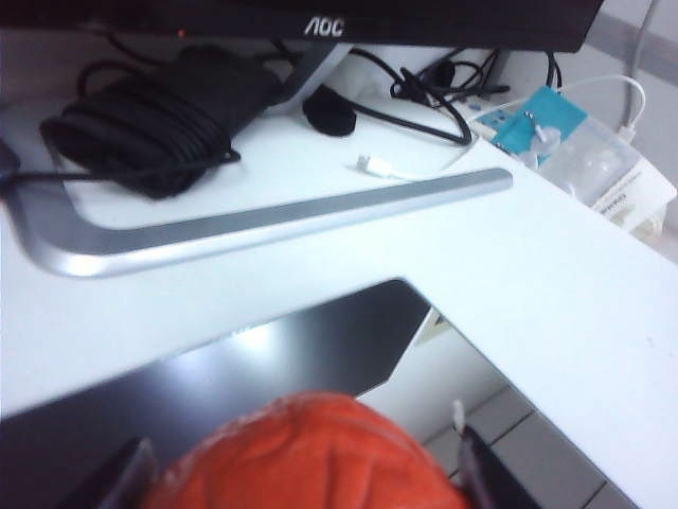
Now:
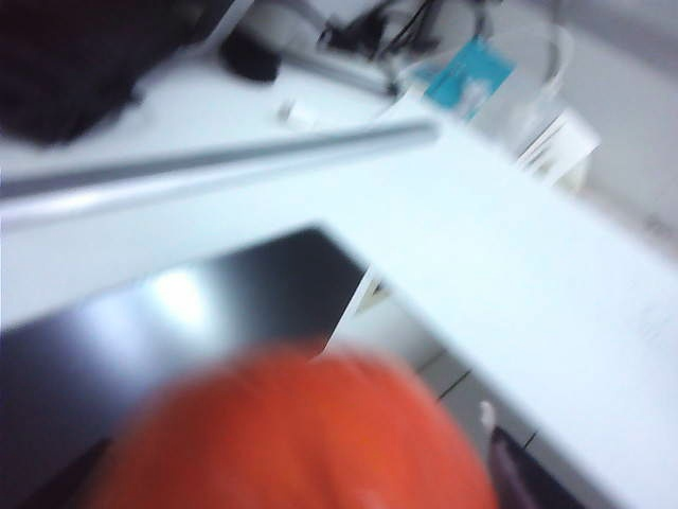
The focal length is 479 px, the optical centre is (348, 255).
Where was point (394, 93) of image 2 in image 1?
[465, 142]
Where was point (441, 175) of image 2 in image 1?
[513, 224]
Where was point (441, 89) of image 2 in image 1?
[509, 137]
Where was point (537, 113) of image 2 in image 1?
[610, 162]
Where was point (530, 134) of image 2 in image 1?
[603, 182]
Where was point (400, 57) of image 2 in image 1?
[467, 106]
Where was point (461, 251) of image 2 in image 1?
[536, 302]
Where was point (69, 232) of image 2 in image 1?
[178, 275]
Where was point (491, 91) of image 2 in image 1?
[560, 140]
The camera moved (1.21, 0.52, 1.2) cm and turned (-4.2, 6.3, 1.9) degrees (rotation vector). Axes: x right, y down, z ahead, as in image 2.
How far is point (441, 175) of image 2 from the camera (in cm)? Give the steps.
Match in image 1: (513, 224)
Lens distortion: small
Without the rotation = (513, 224) rotated by (4.2, -6.3, -1.9) degrees = (455, 186)
Disparity in x = 455 - 441 = 14 px
Pixels from centre = 455 - 348 = 107 px
Depth = (focal length × move right - pixels from centre × move ahead) / disparity = (479 × 1.21 - 107 × 1.2) / 14 = (579.59 - 128.4) / 14 = 451.19 / 14 = 32.2 cm
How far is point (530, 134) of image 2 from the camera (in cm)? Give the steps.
Match in image 1: (603, 182)
Lens distortion: small
Without the rotation = (603, 182) rotated by (4.2, -6.3, -1.9) degrees = (539, 143)
Disparity in x = 539 - 530 = 9 px, too small to triangulate
Estimated depth ≈ 42.6 cm
